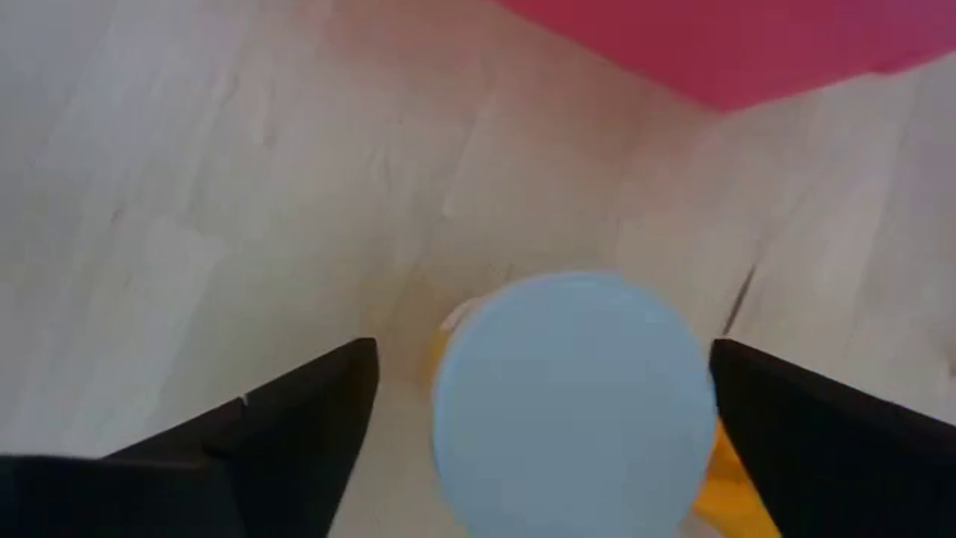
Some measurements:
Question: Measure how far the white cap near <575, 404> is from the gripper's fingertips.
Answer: 4.2 cm from the fingertips.

